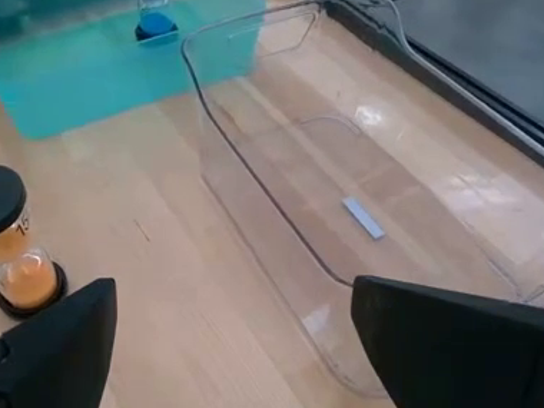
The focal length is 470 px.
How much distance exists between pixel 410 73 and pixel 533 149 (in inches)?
5.33

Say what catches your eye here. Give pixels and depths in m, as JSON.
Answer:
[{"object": "blue timer", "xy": [158, 9], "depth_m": 0.484}, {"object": "orange timer", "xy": [6, 244], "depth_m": 0.231}]

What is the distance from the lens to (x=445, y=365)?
0.260 ft

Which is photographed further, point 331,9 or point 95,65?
point 331,9

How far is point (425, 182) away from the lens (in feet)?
1.312

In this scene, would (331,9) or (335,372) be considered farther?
(331,9)

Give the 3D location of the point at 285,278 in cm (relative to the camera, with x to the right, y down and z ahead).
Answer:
(0.8, 5.1, 32.6)

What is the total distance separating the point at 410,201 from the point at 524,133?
131 millimetres

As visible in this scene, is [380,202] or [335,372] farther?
[380,202]

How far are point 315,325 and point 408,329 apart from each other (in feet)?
0.733

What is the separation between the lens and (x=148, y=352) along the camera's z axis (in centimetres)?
27.8

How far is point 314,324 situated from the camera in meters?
0.306

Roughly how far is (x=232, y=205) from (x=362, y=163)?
4.69 inches

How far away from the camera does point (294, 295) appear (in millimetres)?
317

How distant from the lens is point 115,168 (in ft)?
1.227

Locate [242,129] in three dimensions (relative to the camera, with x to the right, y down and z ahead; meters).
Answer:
(-0.028, -0.066, 0.419)

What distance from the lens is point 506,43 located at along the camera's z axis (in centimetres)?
218.1

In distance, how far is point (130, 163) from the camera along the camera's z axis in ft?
1.245
